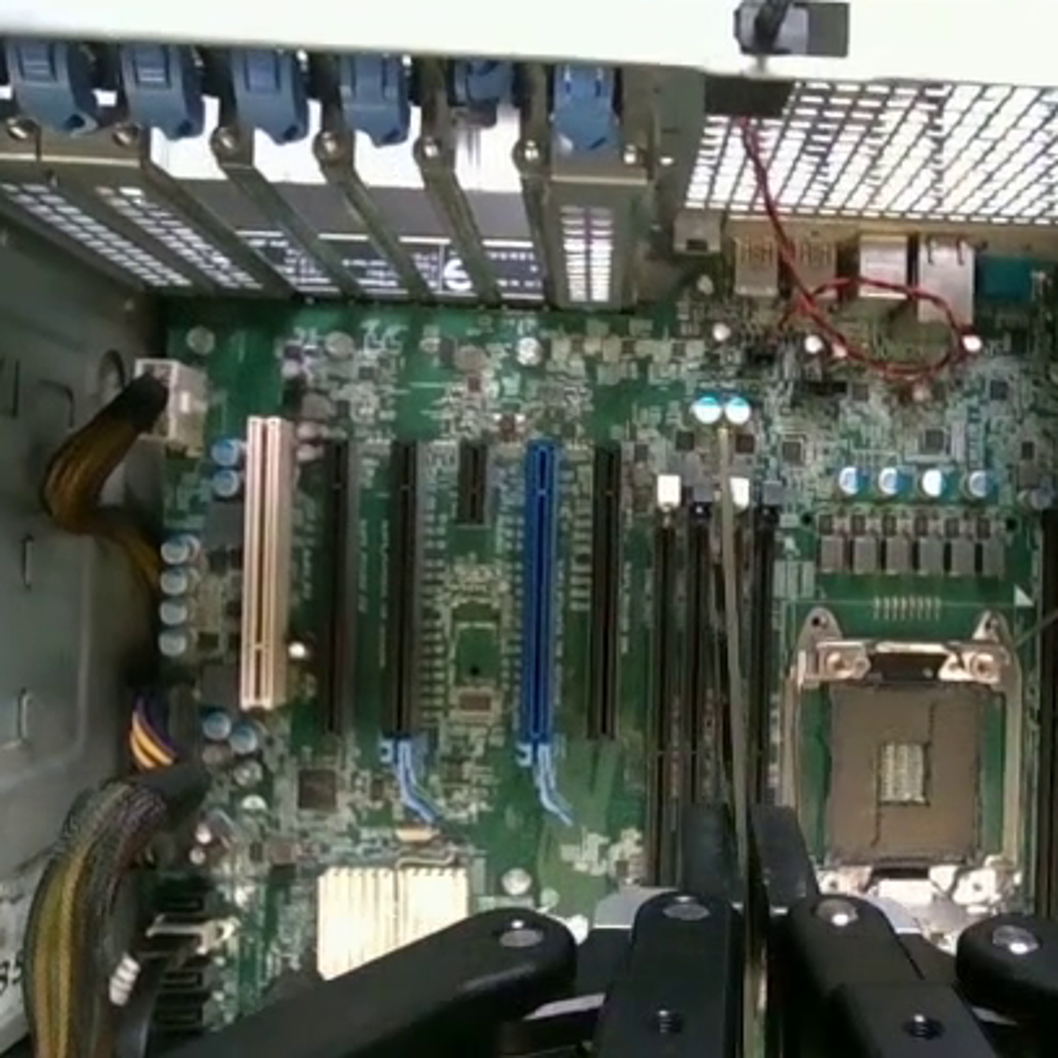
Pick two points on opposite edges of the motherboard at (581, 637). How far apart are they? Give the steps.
Actual size ≈ 28.1 cm
Endpoints: (166, 663), (1056, 609)
Apparent size = √((1056 − 166)² + (663 − 609)²) = 892 px
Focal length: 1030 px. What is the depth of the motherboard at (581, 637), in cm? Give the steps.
Distance from the camera = focal length × actual size ÷ apparent size = 1030 × 28.1 ÷ 892 = 32.4 cm
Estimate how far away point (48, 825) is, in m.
0.27
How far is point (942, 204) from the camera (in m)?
0.28
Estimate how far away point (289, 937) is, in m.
0.32
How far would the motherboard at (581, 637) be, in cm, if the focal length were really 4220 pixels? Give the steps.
Distance from the camera = focal length × actual size ÷ apparent size = 4220 × 28.1 ÷ 892 = 132.9 cm
